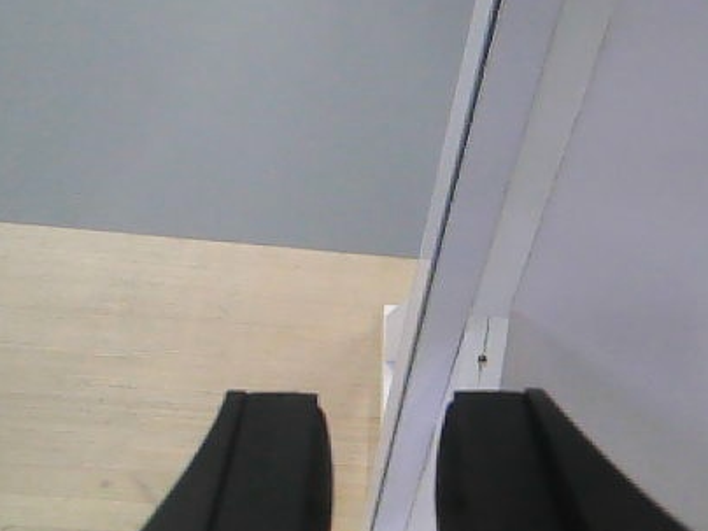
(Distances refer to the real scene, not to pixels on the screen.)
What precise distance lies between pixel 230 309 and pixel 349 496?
0.355 metres

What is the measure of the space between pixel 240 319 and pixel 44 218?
40.2cm

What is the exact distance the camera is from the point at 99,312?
4.342ft

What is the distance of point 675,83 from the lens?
0.490m

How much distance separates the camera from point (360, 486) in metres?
1.180

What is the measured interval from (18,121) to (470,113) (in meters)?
1.347

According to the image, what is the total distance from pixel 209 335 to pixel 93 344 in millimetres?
163

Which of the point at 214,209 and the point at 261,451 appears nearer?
the point at 261,451

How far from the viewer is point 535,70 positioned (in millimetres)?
476

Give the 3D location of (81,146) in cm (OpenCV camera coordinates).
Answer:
(-49.8, -22.0, 161.4)

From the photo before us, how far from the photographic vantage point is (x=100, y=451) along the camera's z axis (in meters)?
1.169

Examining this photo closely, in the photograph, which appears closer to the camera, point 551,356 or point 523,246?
point 523,246

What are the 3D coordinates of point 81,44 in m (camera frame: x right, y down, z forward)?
(-0.570, -0.465, 1.837)

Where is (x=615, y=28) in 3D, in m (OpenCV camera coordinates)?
(0.143, -0.129, 0.464)

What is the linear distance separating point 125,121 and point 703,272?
1302 millimetres

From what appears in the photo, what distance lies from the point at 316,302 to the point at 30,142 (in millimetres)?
637

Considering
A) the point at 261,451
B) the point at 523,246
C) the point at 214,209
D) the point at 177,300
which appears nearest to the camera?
the point at 261,451

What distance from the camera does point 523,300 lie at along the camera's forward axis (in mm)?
629

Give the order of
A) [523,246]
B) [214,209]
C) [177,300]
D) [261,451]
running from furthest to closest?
1. [214,209]
2. [177,300]
3. [523,246]
4. [261,451]

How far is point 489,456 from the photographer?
9.8cm

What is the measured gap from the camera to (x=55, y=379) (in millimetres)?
1236

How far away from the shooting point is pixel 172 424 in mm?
1207

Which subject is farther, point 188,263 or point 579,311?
point 188,263
